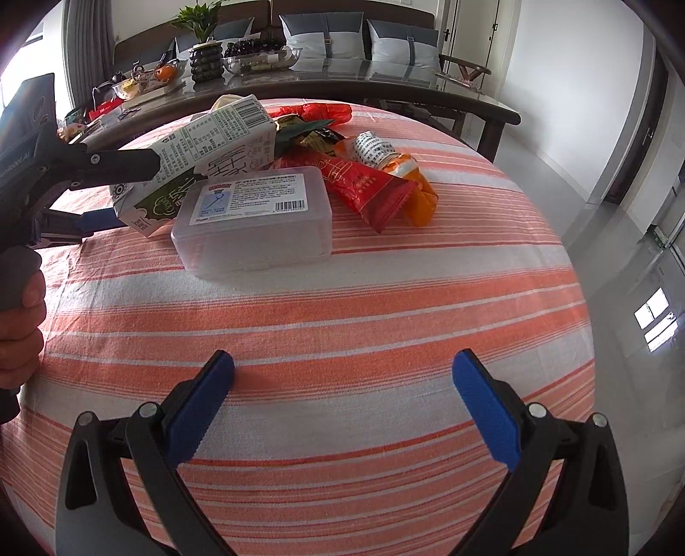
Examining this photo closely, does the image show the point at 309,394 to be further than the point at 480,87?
No

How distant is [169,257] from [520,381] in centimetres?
22.7

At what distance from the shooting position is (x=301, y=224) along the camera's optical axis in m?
0.133

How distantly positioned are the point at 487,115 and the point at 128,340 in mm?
790

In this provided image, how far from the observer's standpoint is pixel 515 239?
0.183 m

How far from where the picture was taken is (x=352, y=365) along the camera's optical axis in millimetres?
117

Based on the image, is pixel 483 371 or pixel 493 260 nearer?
pixel 483 371

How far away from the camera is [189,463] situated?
0.079 metres

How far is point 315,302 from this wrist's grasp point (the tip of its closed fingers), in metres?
0.031

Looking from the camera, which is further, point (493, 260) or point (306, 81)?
point (306, 81)

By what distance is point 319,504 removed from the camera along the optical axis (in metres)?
0.077

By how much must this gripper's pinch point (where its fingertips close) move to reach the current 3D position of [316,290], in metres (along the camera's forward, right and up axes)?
(0.012, -0.015, 0.032)

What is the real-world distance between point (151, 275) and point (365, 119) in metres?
0.340

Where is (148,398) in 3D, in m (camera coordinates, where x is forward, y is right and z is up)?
(0.094, -0.094, -0.057)

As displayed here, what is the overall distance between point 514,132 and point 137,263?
302.2cm

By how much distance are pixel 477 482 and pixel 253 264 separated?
161 millimetres

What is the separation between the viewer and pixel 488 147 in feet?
2.013

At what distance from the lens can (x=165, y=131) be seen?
1.043 feet

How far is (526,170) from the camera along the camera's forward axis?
146.1 centimetres

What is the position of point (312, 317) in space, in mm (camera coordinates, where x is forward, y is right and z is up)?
(131, -15, -17)

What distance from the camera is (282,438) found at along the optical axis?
0.093 meters

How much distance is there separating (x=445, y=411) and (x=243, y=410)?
9.0 cm

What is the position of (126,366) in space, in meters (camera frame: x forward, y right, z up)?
(0.101, -0.115, -0.045)

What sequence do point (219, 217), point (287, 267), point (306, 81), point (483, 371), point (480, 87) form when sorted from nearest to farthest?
1. point (483, 371)
2. point (219, 217)
3. point (287, 267)
4. point (306, 81)
5. point (480, 87)

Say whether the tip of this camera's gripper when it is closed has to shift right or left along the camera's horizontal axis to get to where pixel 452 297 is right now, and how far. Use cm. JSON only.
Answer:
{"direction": "right", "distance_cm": 6.3}

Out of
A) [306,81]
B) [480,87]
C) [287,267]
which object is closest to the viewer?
[287,267]

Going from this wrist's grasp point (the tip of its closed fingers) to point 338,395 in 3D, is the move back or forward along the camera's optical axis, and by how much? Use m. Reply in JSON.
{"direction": "back", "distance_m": 0.022}
